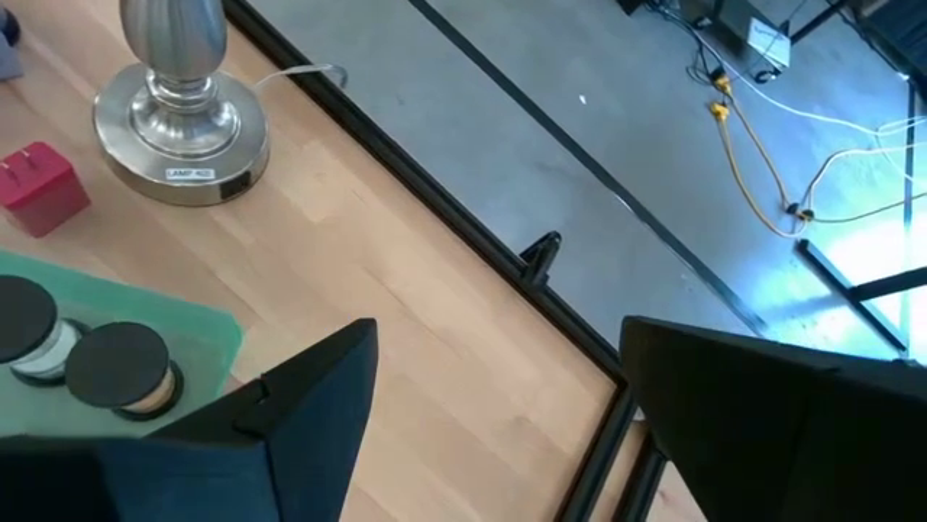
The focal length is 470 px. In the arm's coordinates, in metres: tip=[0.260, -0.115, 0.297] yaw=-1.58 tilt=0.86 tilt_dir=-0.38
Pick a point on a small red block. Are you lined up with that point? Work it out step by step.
Small red block: pixel (44, 196)
Going straight down, the gripper lands at: (321, 432)
Offset right in the picture ≈ -0.208 m
Offset up in the picture ≈ 0.140 m
Picture right, in the arm's axes = (cos(yaw), sin(yaw)) = (cos(-1.58), sin(-1.58)) = (-0.009, -1.000)
Picture up, in the arm's axes = (-sin(yaw), cos(yaw)) = (1.000, -0.009)
Move = offset right × picture right + offset up × picture up = -0.208 × (-0.009, -1.000) + 0.140 × (1.000, -0.009) = (0.142, 0.207) m
Goal = tip + move = (0.260, -0.115) + (0.142, 0.207) = (0.402, 0.092) m
Length of the move = √(0.142² + 0.207²) = 0.251 m
Lined up (within 0.02 m)? 0.251 ≥ 0.02, so no
